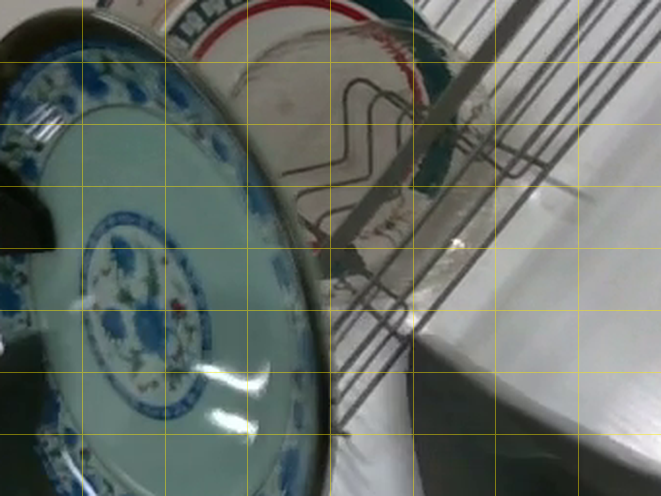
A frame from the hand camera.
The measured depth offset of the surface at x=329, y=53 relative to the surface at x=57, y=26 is nine inches.
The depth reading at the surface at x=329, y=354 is five inches.
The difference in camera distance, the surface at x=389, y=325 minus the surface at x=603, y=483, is fourteen inches.
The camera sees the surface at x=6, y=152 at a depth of eight inches.
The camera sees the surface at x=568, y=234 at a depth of fifteen inches.
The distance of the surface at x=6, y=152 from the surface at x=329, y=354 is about five inches.
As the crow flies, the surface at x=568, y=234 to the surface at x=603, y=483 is twelve inches.
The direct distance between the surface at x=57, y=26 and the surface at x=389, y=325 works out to eleven inches.
